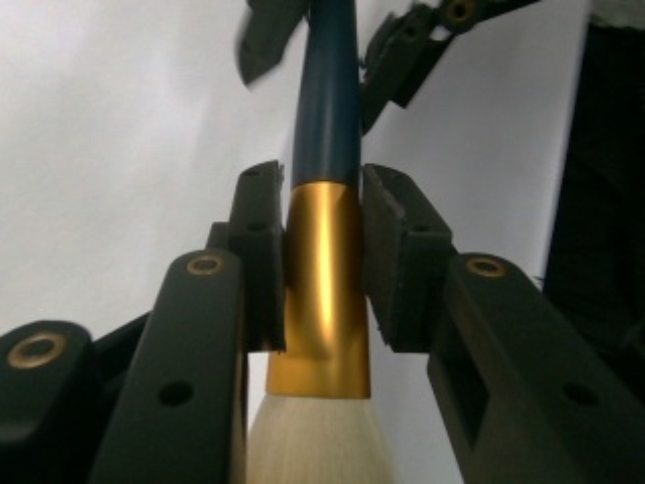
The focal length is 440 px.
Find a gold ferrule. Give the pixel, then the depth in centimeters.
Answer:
[323, 273], 8.6 centimeters

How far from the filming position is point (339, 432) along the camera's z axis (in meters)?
0.08

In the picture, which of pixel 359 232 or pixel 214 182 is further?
pixel 214 182

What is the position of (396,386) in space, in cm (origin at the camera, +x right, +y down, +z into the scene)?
(2.7, 5.4, 16.5)

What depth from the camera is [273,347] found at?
0.262 feet

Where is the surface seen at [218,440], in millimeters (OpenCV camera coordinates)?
(-11, 21, 45)

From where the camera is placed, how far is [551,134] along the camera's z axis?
20.0 centimetres

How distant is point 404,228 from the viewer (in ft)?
0.25

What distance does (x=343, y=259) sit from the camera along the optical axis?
0.09 m

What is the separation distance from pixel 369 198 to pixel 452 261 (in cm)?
2.2

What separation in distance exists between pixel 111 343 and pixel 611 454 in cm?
6.8

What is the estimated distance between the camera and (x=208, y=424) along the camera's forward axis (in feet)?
0.15

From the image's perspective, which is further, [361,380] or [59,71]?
[59,71]

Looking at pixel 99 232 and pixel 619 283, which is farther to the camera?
pixel 619 283

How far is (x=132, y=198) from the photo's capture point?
0.16 metres

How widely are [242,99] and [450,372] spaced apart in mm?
142

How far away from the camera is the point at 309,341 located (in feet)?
0.28
